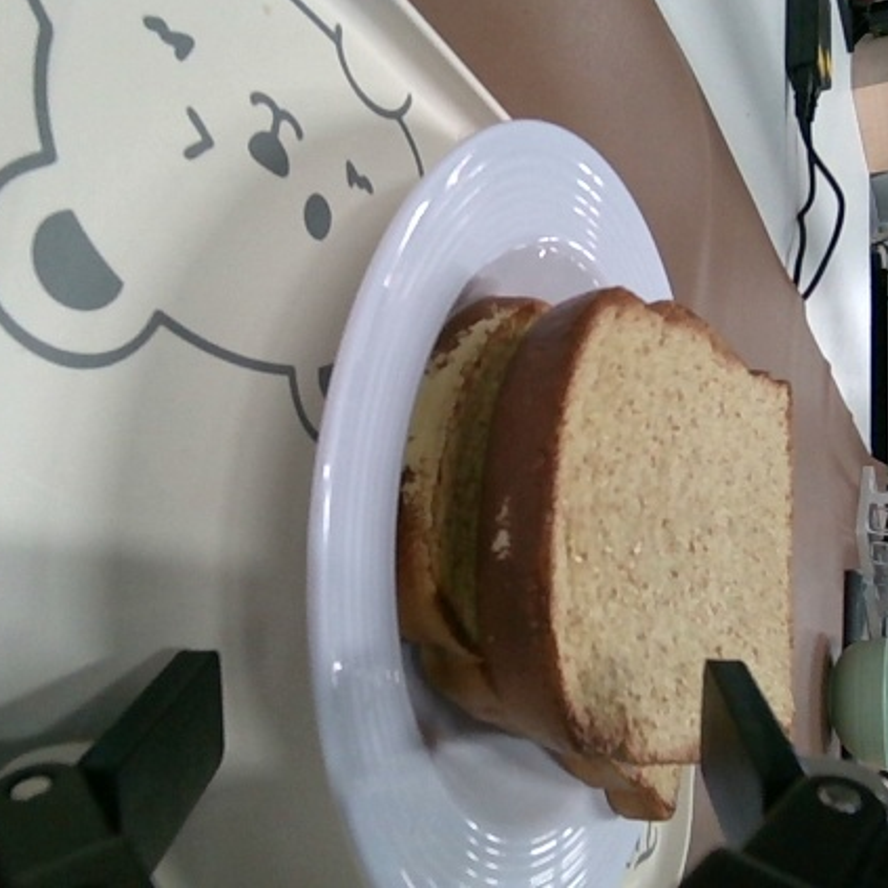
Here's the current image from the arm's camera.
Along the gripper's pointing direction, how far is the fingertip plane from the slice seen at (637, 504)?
2.4 centimeters
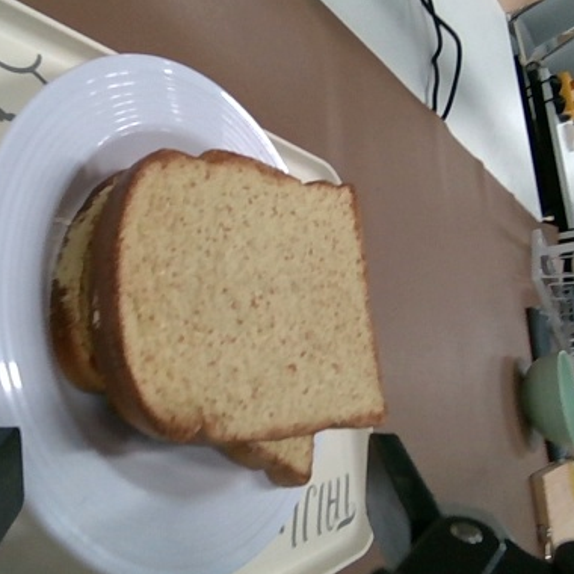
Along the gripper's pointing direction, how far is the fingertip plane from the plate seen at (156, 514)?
5.4 centimeters
